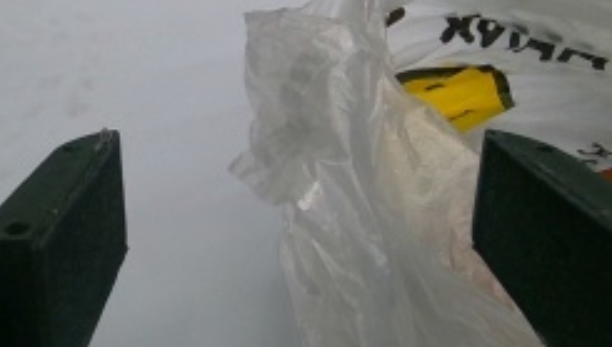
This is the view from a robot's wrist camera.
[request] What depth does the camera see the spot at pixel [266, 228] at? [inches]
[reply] Roughly 9.5 in
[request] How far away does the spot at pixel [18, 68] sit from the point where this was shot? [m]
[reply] Roughly 0.290 m
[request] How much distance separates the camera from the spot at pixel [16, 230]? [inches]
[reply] Roughly 2.6 in
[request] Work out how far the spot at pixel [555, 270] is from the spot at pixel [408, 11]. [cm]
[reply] Roughly 18.4 cm
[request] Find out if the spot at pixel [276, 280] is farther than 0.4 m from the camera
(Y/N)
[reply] N
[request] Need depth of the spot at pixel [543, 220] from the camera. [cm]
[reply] Roughly 8.8 cm
